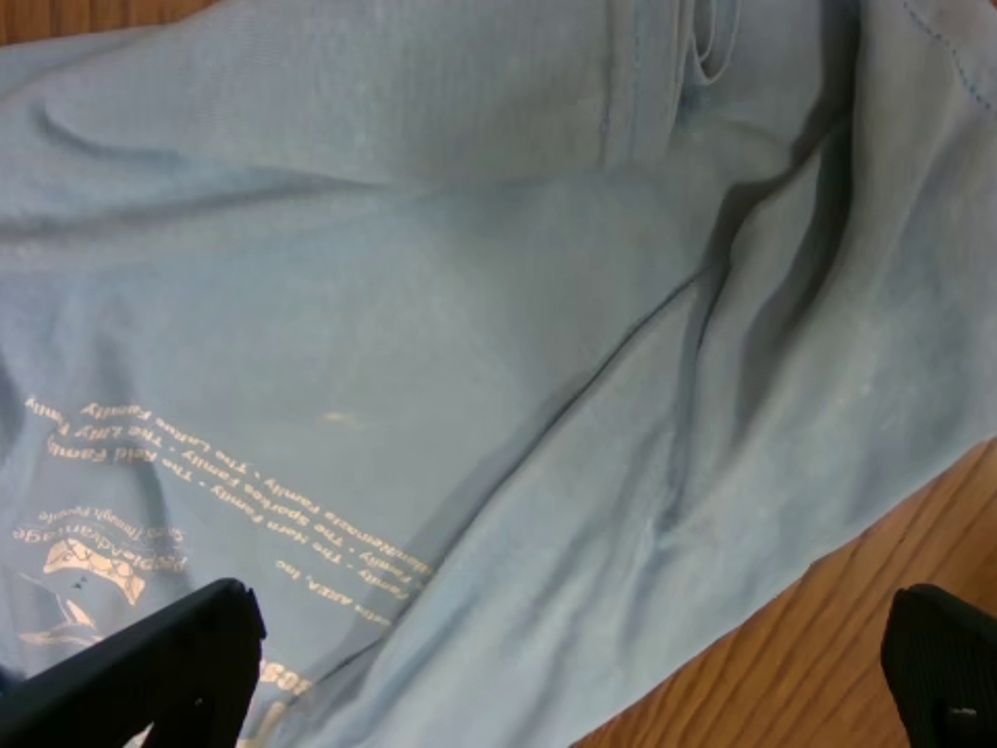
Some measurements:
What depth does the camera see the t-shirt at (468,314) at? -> I'd say 0.210 m.
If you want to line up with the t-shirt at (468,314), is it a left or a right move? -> Left, I think.
